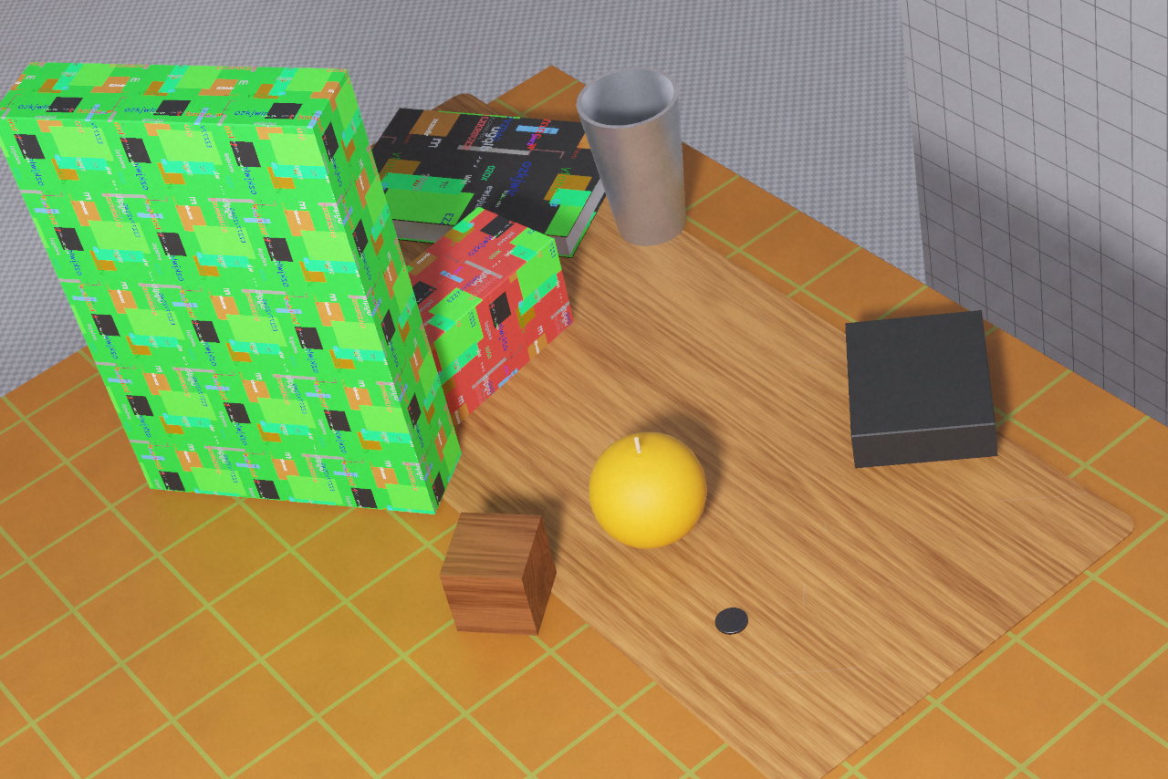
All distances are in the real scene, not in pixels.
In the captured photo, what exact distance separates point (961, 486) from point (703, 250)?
0.920 feet

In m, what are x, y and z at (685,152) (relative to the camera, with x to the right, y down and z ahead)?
(0.071, -0.165, 1.547)

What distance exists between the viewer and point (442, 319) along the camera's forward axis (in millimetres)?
1345

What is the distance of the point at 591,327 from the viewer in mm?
1426

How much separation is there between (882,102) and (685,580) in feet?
6.18

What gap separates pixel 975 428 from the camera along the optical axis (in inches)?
49.79

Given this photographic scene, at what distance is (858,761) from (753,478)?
21.6 cm

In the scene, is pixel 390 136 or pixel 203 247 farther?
pixel 390 136

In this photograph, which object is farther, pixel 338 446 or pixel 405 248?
pixel 405 248

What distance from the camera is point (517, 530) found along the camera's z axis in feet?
4.06

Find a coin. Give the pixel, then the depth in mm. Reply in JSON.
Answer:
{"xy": [731, 620], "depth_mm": 1221}

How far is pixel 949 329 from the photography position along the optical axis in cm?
132.5

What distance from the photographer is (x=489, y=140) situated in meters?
1.56

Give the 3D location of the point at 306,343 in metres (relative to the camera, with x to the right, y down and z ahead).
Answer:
(-0.157, -0.026, 1.249)

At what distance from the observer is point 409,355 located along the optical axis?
1.27m

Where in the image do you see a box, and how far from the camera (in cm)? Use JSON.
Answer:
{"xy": [487, 305], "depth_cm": 135.9}

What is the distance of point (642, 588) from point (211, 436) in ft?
0.93

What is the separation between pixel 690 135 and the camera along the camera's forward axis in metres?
3.06

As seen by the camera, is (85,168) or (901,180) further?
(901,180)
